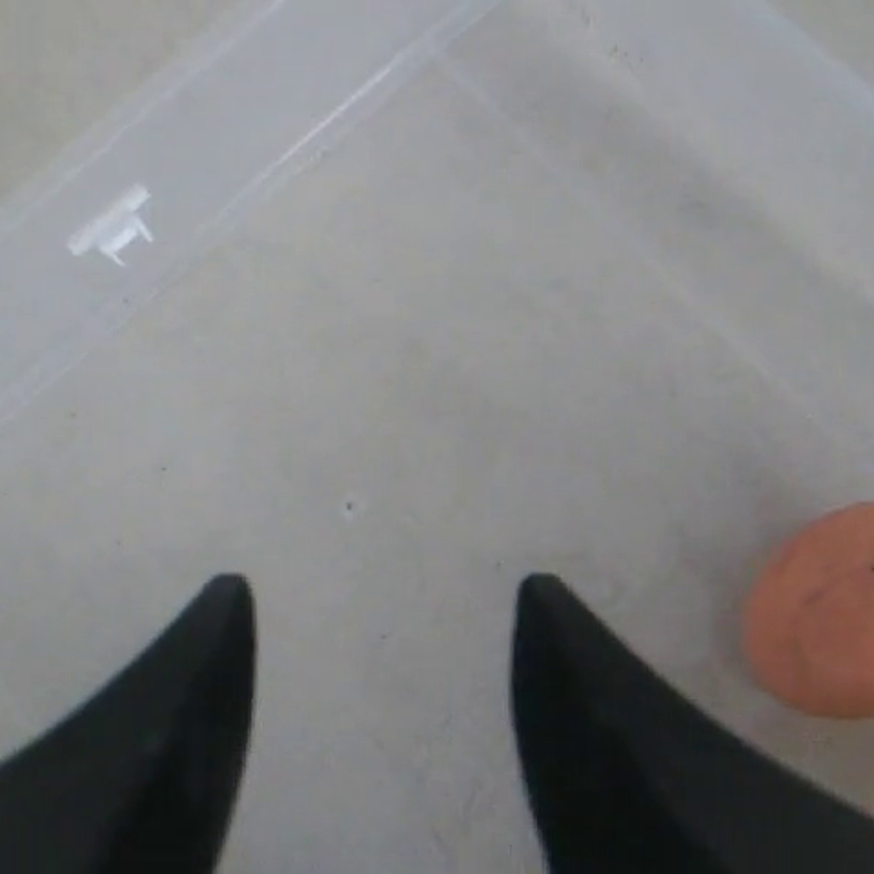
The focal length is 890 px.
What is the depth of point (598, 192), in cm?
27.3
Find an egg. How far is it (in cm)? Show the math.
Location: (867, 607)
Opposite edges: (859, 503), (859, 718)
Size in the image = 718 - 503 = 215 px
Physical size ~ 4.7 cm
Distance from the camera = focal length * physical size / size in the image = 890 * 4.7 / 215 = 19.5 cm
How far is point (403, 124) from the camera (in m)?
0.293
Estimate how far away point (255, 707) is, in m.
0.258
